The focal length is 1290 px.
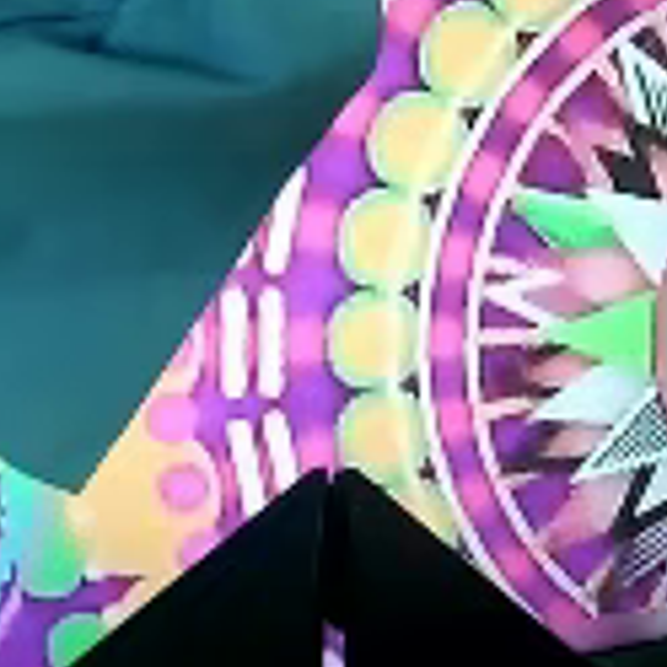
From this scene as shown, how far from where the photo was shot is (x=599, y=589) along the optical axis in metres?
0.49

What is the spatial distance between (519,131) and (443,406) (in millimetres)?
102

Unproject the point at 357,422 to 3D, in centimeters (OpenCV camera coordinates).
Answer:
(0.9, 3.2, 46.5)

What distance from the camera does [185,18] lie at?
421 millimetres

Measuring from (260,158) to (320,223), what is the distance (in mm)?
31

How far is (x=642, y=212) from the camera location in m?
0.47

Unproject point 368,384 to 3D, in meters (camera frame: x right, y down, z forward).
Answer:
(0.012, 0.018, 0.463)

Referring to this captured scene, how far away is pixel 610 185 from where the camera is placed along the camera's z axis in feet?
1.54

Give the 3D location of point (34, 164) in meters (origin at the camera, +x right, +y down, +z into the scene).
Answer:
(-0.097, -0.055, 0.419)

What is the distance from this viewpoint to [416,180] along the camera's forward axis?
17.93 inches

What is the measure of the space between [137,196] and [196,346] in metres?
0.06

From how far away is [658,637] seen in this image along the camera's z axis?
19.77 inches

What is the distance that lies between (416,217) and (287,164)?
50 mm

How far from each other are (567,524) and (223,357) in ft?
0.48

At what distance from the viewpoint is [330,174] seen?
45.0 centimetres

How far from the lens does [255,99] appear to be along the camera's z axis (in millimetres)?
435

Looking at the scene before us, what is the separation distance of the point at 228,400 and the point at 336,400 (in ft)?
0.13

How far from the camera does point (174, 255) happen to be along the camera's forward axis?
44.1 centimetres
